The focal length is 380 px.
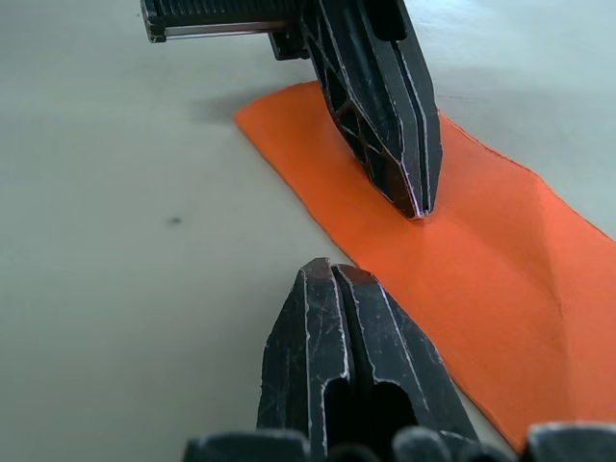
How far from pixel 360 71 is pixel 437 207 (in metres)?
0.048

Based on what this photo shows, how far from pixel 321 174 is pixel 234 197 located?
30 millimetres

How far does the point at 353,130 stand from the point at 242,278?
0.058m

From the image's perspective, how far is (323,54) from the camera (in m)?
0.116

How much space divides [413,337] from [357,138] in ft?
0.236

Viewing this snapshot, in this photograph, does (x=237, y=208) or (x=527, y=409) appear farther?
(x=237, y=208)

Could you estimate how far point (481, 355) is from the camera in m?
0.093

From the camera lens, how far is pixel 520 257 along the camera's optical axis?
0.360ft

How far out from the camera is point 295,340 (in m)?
0.066

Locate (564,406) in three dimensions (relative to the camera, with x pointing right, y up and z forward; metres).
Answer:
(0.059, -0.041, 0.085)

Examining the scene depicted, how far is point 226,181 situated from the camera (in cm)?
12.4

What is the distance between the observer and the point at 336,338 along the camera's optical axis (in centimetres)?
6.3

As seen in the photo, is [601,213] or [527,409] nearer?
[527,409]

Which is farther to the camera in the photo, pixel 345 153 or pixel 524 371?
pixel 345 153

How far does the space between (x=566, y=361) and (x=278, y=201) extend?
0.290 feet

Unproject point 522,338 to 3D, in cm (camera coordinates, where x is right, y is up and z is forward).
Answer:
(5.4, -2.8, 9.3)

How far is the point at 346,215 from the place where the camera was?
118mm

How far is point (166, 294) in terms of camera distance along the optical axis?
99 mm

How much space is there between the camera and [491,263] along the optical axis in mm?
108

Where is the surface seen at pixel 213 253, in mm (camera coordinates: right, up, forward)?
(-27, -7, 109)

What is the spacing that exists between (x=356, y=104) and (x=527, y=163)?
0.070 metres
